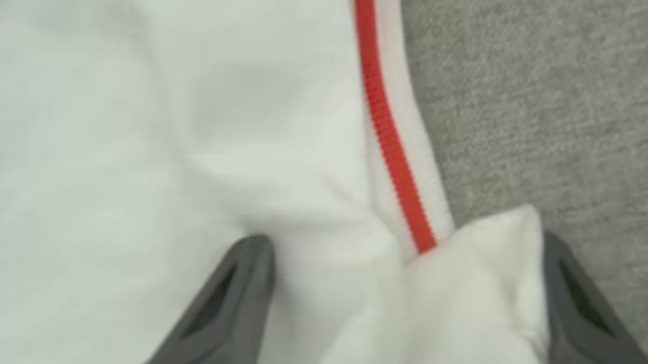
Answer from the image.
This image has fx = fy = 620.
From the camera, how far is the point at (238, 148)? Somewhere near 4.1 inches.
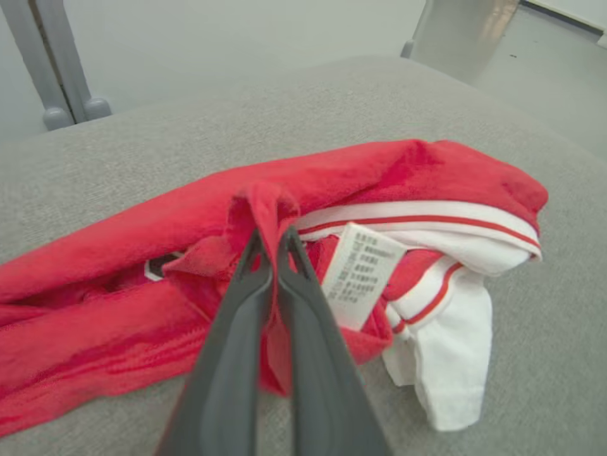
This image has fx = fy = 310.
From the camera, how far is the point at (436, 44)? Somewhere near 96.7 inches.
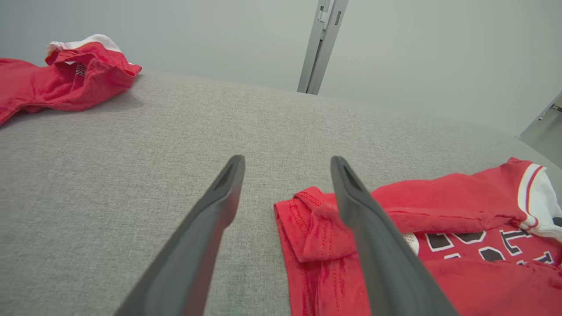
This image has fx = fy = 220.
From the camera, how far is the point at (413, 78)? Somewhere near 29.0 inches.
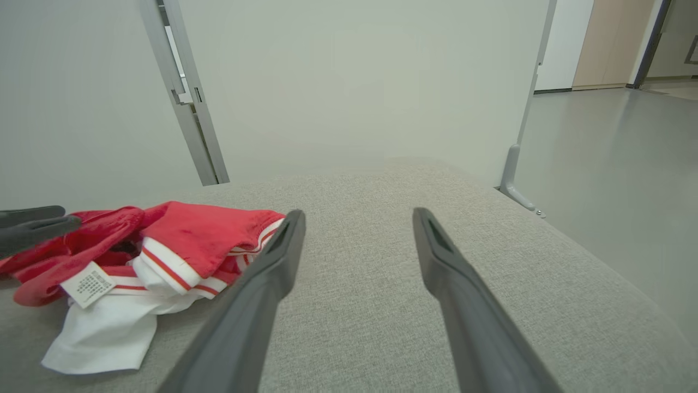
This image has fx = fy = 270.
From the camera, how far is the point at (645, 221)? Somewhere near 48.5 inches.
